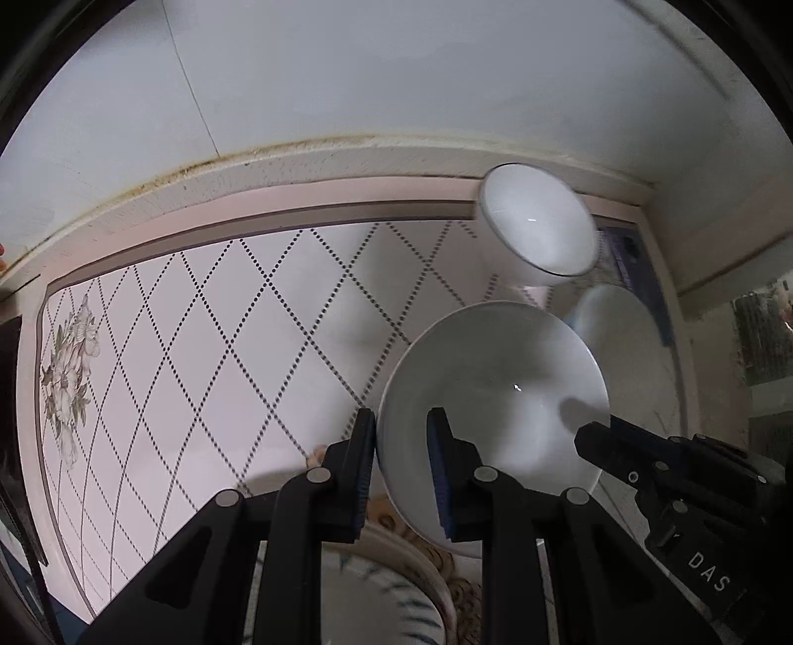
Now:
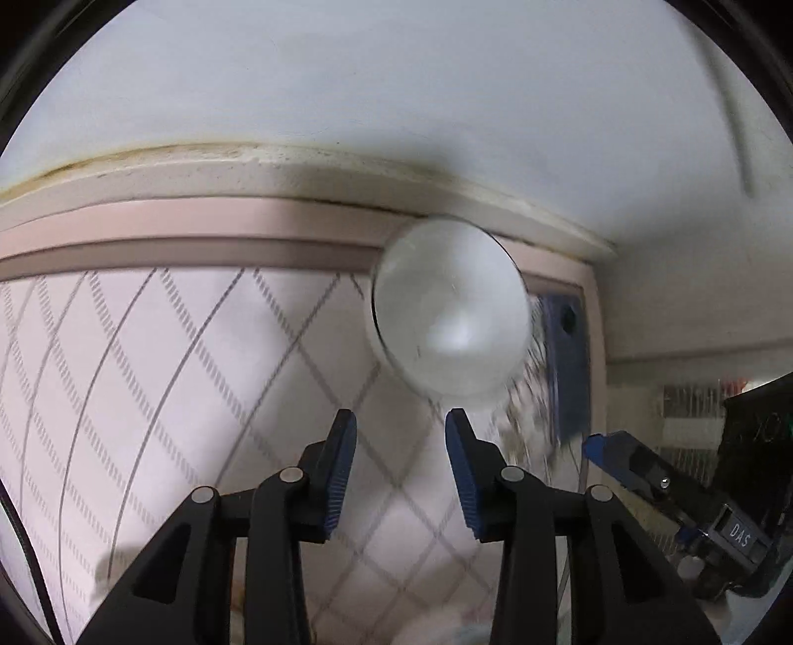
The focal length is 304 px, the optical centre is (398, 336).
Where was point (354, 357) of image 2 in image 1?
[472, 272]
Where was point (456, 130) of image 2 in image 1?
[503, 108]
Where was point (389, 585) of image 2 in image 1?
hidden
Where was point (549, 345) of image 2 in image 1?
[620, 266]
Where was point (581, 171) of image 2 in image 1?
[595, 119]
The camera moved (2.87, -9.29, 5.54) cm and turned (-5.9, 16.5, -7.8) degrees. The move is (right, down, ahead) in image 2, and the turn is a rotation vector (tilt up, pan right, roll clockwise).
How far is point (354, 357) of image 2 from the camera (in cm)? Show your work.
In image 1: (472, 272)
Lens distortion: small
Without the rotation = (472, 272) rotated by (5.9, -16.5, 7.8) degrees = (394, 246)
Parallax in y = 246 − 357 = -111 px
Pixels from centre = 246 − 336 = -90 px
Depth = (focal length × move down − pixels from centre × move ahead) / parallax = (304 × (-9.29) − (-90) × 5.54) / (-111) = (-2824.16 − (-498.6)) / (-111) = -2325.56 / (-111) = 21.0 cm
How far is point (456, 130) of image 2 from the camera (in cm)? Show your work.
In image 1: (503, 108)
Lens distortion: too large to triangulate
Estimated depth ≈ 15.2 cm
